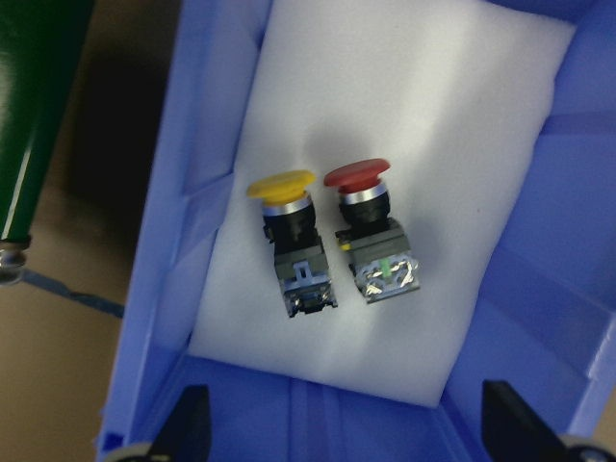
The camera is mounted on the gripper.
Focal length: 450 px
### camera to the surface at (105, 290) distance pls
12.4 inches.

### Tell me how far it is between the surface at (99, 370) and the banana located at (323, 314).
I don't see any banana in this image.

### What distance separates the surface at (190, 432) from the camera?
4.8 inches.

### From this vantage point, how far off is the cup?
I don't see any cup in this image.

